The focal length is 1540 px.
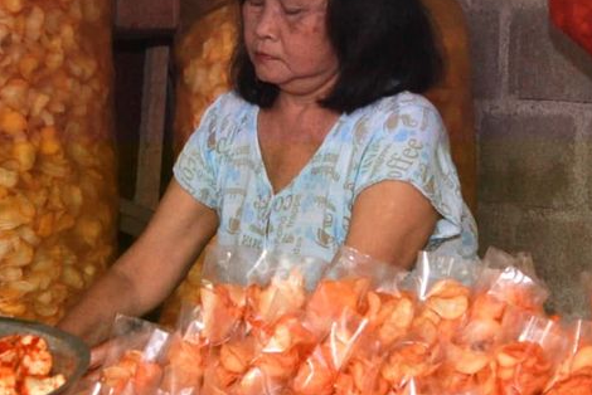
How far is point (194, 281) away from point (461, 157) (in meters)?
0.65

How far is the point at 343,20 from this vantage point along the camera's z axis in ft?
8.58

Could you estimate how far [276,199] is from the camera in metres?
2.65

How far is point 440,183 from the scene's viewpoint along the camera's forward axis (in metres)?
2.59

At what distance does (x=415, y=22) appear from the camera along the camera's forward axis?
2.73 meters

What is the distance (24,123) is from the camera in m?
3.12

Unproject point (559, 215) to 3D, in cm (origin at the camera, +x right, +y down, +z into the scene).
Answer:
(60, 4, 352)

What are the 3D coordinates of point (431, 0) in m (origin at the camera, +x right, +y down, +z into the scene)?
(0.30, -0.43, 3.36)

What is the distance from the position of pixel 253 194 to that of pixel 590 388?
128cm

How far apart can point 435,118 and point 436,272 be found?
2.92 ft

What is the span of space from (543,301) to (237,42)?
61.5 inches

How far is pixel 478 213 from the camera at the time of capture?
3.65 m

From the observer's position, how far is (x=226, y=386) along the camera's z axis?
155cm

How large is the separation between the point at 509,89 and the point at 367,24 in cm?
102

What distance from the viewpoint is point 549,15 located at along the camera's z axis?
317 cm

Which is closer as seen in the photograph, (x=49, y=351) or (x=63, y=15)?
(x=49, y=351)

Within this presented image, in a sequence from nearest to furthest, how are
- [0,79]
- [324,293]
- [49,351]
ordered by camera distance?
[49,351] → [324,293] → [0,79]

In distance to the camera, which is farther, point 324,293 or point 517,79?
point 517,79

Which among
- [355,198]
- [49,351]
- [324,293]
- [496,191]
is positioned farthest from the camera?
[496,191]

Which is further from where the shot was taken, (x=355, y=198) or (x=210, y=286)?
(x=355, y=198)

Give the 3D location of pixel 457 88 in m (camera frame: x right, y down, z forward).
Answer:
(0.35, -0.24, 3.35)

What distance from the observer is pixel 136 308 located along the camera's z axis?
2.65 metres

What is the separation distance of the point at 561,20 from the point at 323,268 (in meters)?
1.36
